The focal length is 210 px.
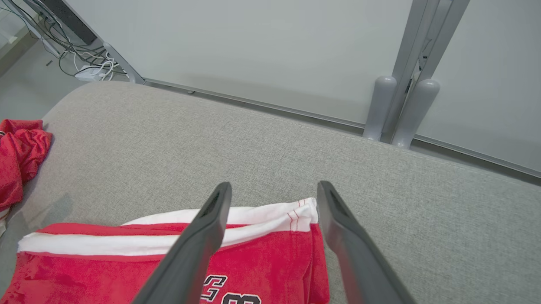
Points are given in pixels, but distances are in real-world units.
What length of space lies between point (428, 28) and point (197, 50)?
49.9 cm

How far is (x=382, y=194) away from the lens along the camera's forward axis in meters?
0.228

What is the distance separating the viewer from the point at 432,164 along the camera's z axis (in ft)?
0.702

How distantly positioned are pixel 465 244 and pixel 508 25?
0.919 ft

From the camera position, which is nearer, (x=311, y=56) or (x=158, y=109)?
(x=158, y=109)

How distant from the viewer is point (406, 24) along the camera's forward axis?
12.26 inches

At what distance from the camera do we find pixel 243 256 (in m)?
0.198

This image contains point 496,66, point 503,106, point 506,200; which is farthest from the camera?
point 503,106

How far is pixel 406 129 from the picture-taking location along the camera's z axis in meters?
0.477

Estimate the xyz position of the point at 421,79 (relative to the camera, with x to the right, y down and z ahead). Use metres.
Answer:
(0.265, -0.127, 0.373)

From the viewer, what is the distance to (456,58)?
12.48 inches

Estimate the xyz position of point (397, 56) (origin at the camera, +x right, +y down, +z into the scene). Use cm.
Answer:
(21.3, -16.0, 35.8)

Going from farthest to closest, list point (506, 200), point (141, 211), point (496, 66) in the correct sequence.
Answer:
point (496, 66)
point (141, 211)
point (506, 200)

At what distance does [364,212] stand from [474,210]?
0.104 metres

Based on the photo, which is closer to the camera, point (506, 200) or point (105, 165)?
point (506, 200)

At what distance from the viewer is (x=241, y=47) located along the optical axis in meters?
0.485

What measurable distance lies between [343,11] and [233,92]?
387 millimetres

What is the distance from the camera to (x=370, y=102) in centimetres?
46.3

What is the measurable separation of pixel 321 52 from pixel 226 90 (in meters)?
0.339

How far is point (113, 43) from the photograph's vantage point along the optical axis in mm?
706

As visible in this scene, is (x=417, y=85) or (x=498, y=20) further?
(x=417, y=85)

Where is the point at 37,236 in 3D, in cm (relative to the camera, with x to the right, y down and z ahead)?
(-24.3, 8.8, 21.3)

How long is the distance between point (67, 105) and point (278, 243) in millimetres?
502
